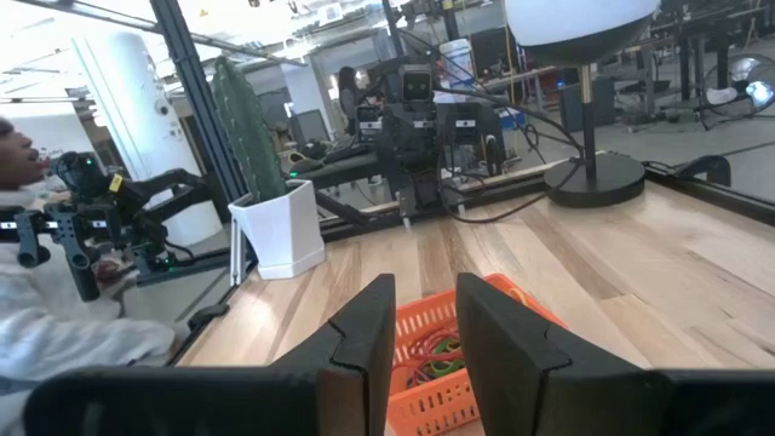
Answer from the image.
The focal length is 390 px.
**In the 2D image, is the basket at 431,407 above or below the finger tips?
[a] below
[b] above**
[a] below

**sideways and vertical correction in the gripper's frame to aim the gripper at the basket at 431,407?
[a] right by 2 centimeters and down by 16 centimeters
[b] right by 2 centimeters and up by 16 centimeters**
[a] right by 2 centimeters and down by 16 centimeters

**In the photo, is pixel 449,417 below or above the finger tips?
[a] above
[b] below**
[b] below

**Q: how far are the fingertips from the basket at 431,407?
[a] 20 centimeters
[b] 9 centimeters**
[a] 20 centimeters

